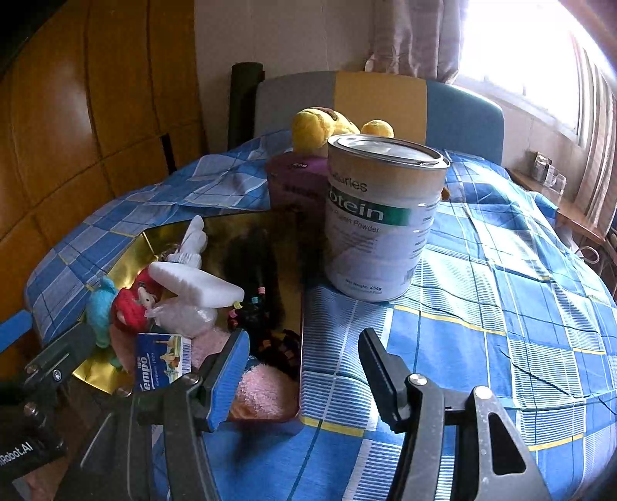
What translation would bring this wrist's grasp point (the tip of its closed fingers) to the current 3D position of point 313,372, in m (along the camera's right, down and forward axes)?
(0.008, 0.058, 0.072)

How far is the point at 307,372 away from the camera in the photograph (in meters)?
0.203

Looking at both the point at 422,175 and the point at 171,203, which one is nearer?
the point at 422,175

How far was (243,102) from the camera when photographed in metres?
0.944

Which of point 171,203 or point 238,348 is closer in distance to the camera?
point 238,348

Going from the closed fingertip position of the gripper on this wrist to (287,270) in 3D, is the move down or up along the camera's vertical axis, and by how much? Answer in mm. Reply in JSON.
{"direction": "up", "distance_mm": 35}

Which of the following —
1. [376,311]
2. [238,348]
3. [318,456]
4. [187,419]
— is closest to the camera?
[187,419]

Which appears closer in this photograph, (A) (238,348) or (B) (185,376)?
(B) (185,376)

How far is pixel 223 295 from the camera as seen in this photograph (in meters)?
0.210

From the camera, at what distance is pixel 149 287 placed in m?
0.222

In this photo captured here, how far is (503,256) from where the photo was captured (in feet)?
1.080

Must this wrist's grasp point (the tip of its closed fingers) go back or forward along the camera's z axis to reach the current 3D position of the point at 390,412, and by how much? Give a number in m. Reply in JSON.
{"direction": "back", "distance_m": 0.064}

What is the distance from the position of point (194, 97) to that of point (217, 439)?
5.291ft

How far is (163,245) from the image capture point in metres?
0.368

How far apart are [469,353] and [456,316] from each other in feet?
0.181

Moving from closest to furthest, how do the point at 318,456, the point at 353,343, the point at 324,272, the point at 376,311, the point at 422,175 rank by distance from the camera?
the point at 318,456
the point at 422,175
the point at 353,343
the point at 376,311
the point at 324,272

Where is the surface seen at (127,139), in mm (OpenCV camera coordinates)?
(-819, -604, 750)

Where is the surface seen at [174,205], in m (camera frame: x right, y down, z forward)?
(-0.312, -0.154, 0.497)

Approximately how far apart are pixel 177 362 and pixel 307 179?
253mm

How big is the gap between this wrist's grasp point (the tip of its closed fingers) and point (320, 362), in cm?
9.3

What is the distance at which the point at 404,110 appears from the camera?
2.367 ft

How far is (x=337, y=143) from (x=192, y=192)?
1.665 feet

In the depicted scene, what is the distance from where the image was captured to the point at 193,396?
0.067m

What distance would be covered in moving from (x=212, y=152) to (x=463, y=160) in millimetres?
1404

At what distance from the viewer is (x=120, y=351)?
0.616ft

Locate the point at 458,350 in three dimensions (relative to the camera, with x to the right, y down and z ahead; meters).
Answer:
(0.171, 0.090, 0.210)

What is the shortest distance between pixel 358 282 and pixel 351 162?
13.0 centimetres
